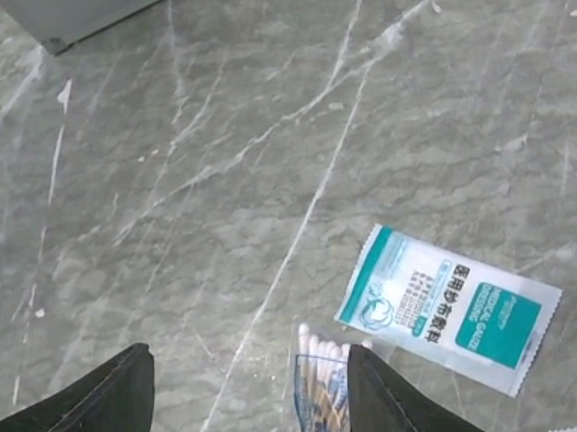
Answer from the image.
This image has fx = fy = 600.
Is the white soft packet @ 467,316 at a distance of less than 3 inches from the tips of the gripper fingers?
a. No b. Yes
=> a
